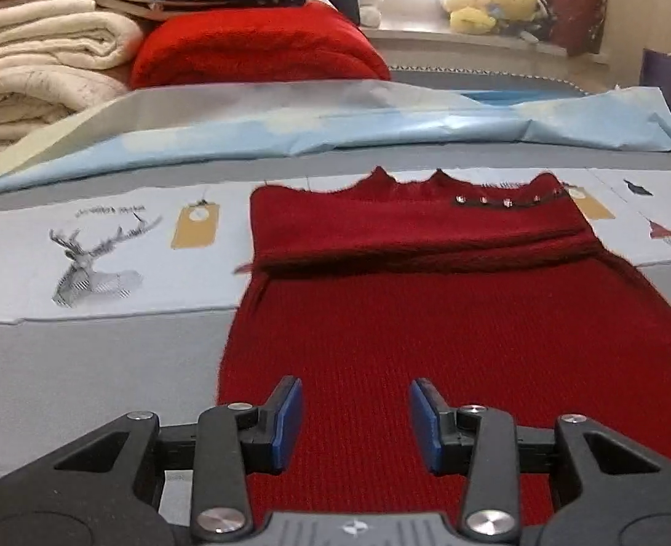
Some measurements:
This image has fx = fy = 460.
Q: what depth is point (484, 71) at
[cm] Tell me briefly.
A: 143.9 centimetres.
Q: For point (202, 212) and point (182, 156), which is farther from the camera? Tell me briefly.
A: That would be point (182, 156).
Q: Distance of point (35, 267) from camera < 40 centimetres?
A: No.
